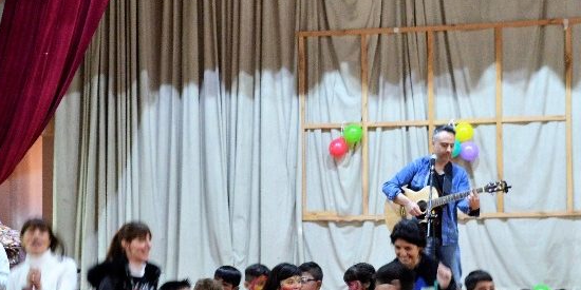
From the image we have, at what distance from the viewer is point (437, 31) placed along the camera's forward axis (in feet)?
30.0

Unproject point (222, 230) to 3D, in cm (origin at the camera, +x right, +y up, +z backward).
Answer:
(-55, -69, -943)

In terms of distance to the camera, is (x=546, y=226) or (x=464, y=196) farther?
(x=546, y=226)

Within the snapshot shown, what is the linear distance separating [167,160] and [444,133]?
11.9ft

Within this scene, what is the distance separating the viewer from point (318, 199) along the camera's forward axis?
9.31m

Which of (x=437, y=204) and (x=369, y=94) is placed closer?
(x=437, y=204)

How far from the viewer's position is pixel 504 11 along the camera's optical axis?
9.03 m

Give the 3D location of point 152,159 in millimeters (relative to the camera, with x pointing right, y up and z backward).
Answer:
(-1122, -124, -9660)

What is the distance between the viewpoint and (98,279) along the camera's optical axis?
214 inches

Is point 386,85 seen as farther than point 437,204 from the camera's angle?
Yes

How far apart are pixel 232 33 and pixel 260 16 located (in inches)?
10.4

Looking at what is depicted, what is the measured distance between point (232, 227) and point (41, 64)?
6.63 feet

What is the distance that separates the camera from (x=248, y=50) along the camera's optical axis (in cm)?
957

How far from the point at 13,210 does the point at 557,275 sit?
4.57 meters

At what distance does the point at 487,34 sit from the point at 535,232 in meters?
1.59

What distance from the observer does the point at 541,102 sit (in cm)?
891

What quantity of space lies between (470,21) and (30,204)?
406cm

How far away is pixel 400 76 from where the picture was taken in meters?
9.22

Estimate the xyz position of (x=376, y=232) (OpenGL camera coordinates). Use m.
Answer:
(0.67, -0.69, -9.11)

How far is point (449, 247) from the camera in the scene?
6650 millimetres

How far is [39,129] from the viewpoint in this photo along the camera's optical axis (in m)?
8.53
